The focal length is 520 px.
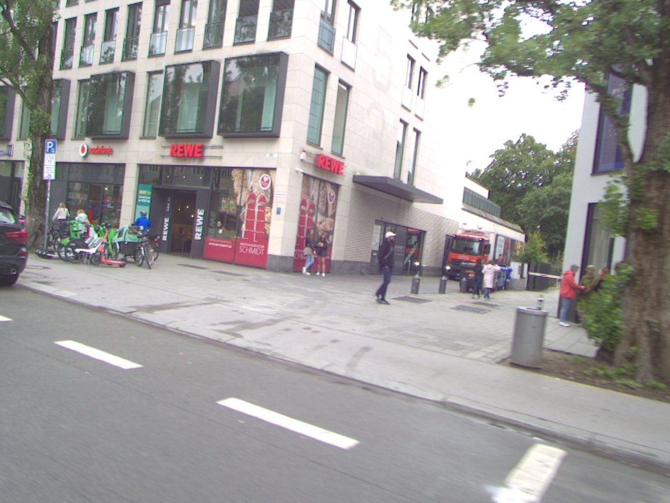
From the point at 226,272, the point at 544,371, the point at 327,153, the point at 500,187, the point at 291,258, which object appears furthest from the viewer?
the point at 500,187

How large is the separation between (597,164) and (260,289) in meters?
10.4

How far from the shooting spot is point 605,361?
830cm

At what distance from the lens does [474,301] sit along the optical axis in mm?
19500

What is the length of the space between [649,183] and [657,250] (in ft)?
3.19

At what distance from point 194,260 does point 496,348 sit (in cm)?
1530

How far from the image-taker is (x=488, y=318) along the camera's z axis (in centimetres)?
1403

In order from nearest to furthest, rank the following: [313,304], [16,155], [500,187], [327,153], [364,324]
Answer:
[364,324]
[313,304]
[327,153]
[16,155]
[500,187]

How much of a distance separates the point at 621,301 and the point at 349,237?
17181 millimetres

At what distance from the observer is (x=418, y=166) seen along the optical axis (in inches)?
1215

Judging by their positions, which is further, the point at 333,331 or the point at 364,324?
the point at 364,324

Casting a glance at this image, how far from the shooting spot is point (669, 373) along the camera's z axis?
7741 mm

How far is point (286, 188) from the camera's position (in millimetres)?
20365

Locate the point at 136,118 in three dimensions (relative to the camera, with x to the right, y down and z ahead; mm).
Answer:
(-9678, -6207, 25538)

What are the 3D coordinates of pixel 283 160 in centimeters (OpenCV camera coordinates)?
(-202, -340, 2047)

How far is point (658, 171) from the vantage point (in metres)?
7.71

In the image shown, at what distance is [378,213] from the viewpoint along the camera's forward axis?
27.1m

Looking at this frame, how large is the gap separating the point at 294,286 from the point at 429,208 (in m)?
18.4

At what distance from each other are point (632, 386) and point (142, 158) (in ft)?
75.8

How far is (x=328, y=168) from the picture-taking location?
22089mm

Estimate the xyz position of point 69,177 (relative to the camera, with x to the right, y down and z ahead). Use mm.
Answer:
(-14556, -3873, 28796)

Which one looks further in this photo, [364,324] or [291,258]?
[291,258]

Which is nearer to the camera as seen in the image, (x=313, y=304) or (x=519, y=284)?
(x=313, y=304)
